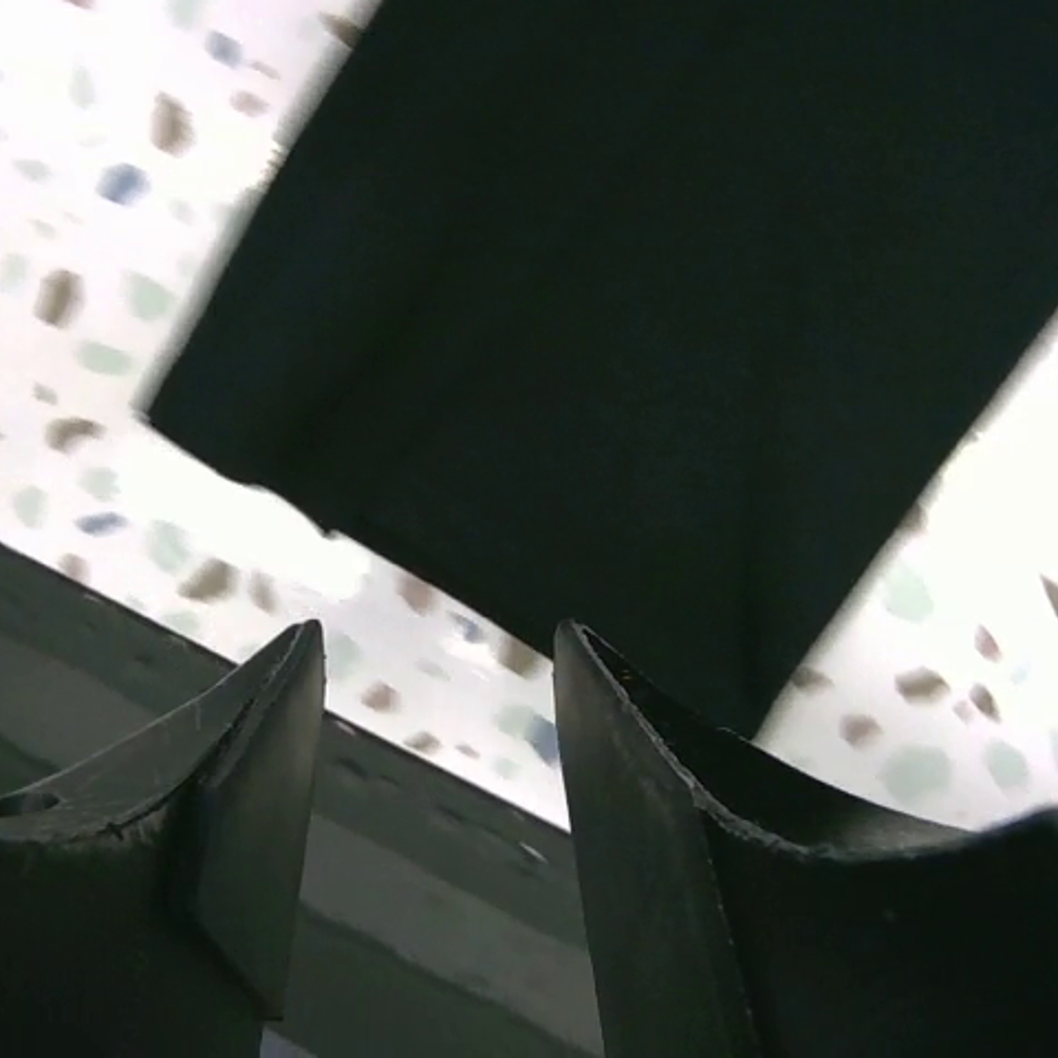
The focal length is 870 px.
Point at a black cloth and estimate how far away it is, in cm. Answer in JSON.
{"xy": [611, 314], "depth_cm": 26.8}
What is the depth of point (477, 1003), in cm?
28.9
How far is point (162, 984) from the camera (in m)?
0.067
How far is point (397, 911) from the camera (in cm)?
29.2
